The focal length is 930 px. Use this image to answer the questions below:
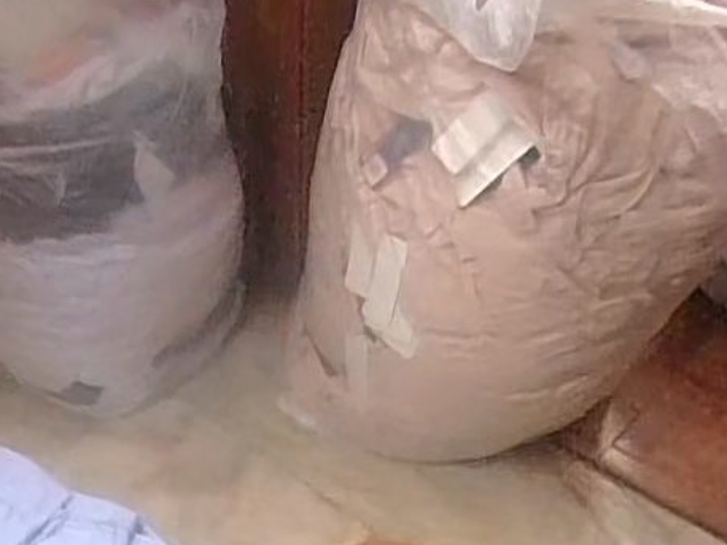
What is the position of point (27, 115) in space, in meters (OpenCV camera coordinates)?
(-0.423, -0.198, 1.129)

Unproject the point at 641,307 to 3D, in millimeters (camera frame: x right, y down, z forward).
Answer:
(318, 39, 1110)

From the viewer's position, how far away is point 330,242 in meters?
1.289

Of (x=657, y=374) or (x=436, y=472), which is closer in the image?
(x=436, y=472)

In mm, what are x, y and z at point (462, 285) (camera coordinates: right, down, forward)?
(116, 14, 1129)

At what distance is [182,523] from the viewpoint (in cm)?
123.2

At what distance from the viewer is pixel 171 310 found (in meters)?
1.347

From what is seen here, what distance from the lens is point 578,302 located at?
1.087 meters

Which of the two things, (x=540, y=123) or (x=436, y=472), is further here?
(x=436, y=472)

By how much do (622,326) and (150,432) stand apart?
2.285ft

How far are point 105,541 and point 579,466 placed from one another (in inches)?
35.64

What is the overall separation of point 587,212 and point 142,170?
54.9 centimetres

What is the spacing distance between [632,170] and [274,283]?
593 mm

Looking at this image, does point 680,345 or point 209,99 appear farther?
point 680,345

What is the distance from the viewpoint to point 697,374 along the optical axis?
4.869 feet

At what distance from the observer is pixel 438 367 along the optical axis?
1.167 meters

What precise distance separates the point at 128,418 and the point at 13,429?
17.4 centimetres

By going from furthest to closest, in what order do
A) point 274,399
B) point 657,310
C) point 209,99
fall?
point 274,399 → point 209,99 → point 657,310

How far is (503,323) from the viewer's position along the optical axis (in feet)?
3.658

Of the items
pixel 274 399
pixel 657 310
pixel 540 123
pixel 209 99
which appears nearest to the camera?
pixel 540 123

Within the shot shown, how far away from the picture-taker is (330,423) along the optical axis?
4.496 feet

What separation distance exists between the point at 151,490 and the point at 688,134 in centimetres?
81.4

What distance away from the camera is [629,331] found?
1133 mm
